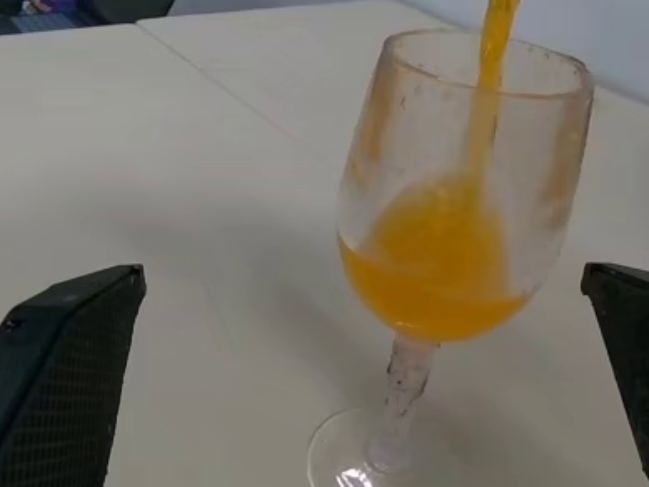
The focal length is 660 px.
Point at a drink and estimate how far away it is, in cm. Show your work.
Position in the image: (427, 271)
Opposite edges: (357, 289), (505, 242)
Span in pixels = sqrt((505 - 357)^2 + (289 - 242)^2) = 155 px
True span: about 4.6 cm
Distance from the camera = focal length * true span / span in pixels = 660 * 4.6 / 155 = 19.6 cm
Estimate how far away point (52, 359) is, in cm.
6.9
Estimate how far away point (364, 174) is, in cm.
19.1
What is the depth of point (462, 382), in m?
0.305
